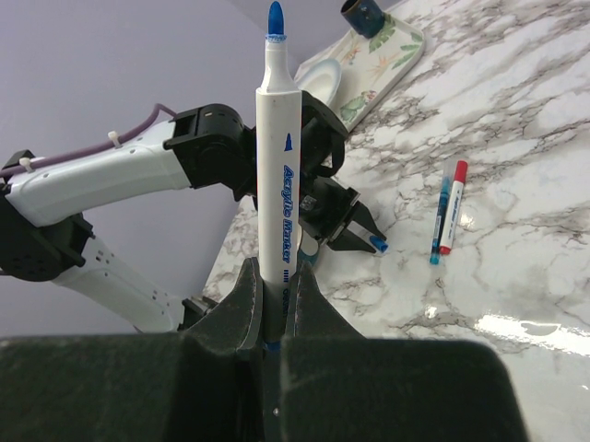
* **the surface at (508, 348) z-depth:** 32.7 centimeters
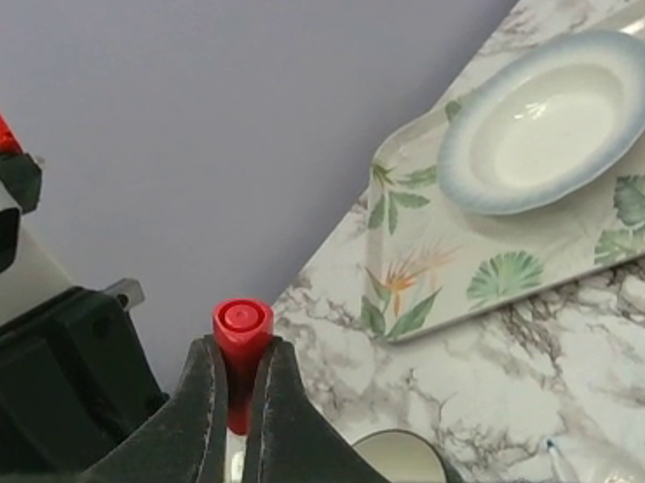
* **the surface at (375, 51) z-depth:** 82.4 centimeters
